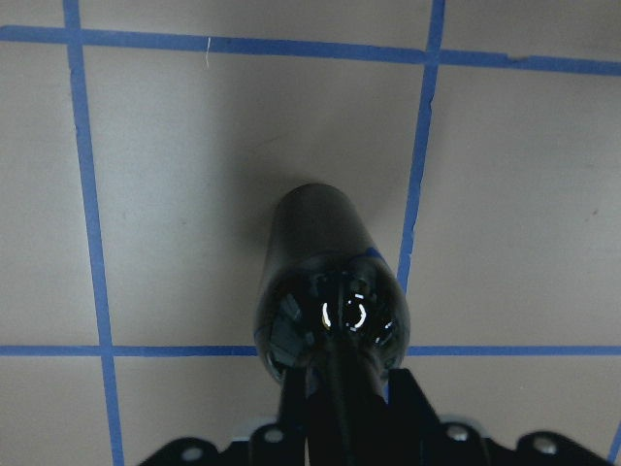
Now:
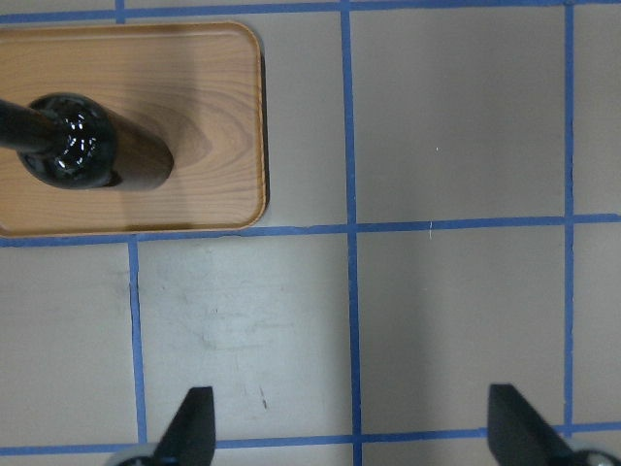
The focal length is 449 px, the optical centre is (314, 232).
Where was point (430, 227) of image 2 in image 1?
[207, 47]
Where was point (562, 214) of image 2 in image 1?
[423, 46]
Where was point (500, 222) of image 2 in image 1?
[323, 51]
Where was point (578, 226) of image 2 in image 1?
[446, 69]
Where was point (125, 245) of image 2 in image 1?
out of view
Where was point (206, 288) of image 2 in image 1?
out of view
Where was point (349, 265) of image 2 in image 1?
[75, 100]
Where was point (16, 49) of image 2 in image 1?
out of view
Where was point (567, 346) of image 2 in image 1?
[404, 246]
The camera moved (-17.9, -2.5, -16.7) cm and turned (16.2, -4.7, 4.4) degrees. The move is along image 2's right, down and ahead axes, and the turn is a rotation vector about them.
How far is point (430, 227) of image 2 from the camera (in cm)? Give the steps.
Match in image 1: (207, 47)
Lens distortion: small
Without the rotation = (207, 47) rotated by (-16.2, 4.7, -4.4) degrees = (243, 191)
Parallax in x = 243 - 430 = -187 px
Pixels from centre = 243 - 314 = -71 px
Depth = (focal length * move right - pixels from centre * move ahead) / parallax = (449 * (-17.9) - (-71) * (-16.7)) / (-187) = (-8037.1 - 1185.7) / (-187) = -9222.8 / (-187) = 49.3 cm
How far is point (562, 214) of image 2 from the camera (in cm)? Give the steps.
Match in image 1: (423, 46)
Lens distortion: small
Without the rotation = (423, 46) rotated by (-16.2, 4.7, -4.4) degrees = (444, 171)
Parallax in x = 444 - 562 = -118 px
Pixels from centre = 444 - 314 = 130 px
Depth = (focal length * move right - pixels from centre * move ahead) / parallax = (449 * (-17.9) - 130 * (-16.7)) / (-118) = (-8037.1 - (-2171)) / (-118) = -5866.1 / (-118) = 49.7 cm
